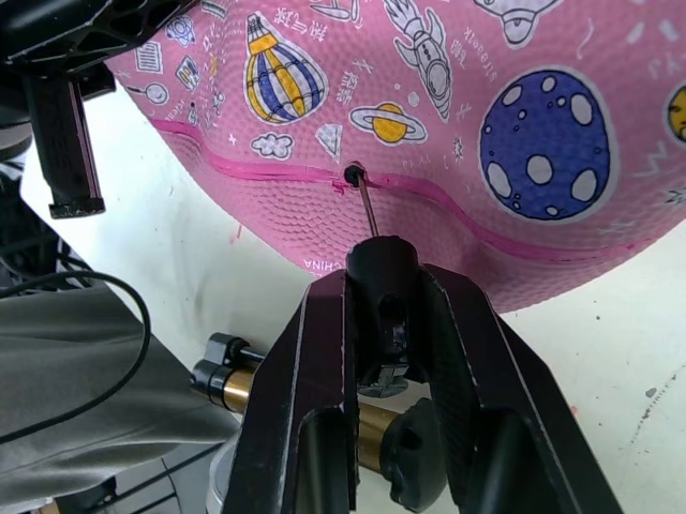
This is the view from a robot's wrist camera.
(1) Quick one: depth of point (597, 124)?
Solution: roughly 67mm
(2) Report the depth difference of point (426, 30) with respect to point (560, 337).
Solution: roughly -80mm
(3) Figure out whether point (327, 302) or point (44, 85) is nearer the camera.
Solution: point (327, 302)
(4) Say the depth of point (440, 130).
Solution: roughly 97mm
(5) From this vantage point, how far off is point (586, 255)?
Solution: roughly 81mm
